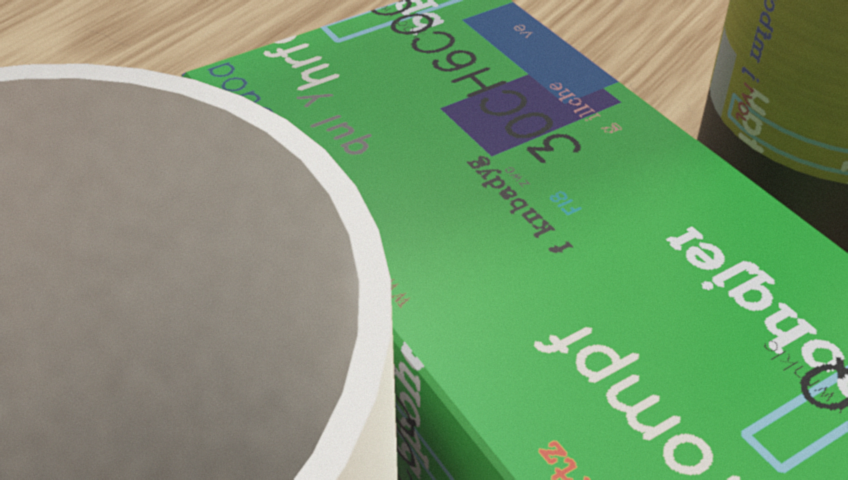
The spot at (x=35, y=239) is it farther from camera than the spot at (x=814, y=156)? no
What distance separates the spot at (x=489, y=217) from the camera? It's 15.2 cm away.
Quick one: the spot at (x=750, y=76) or the spot at (x=804, y=289), which is farther out from the camera? The spot at (x=750, y=76), by depth.
Does the spot at (x=561, y=262) sit beyond the 20 cm mark from the camera? no
From this vantage point, how far off is the spot at (x=555, y=345)? I'd say 13.4 cm.
